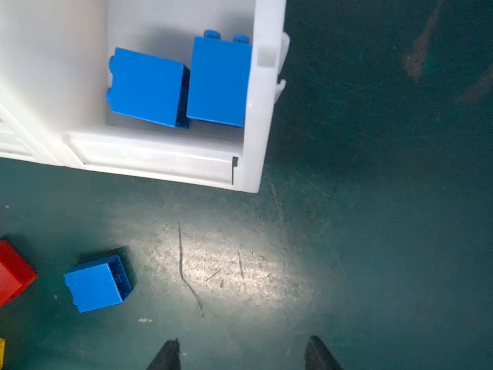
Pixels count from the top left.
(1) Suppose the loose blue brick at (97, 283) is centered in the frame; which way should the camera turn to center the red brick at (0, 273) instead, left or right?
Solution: left
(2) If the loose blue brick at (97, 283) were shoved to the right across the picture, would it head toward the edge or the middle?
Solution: the middle
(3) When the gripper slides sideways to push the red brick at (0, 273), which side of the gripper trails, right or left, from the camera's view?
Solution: right
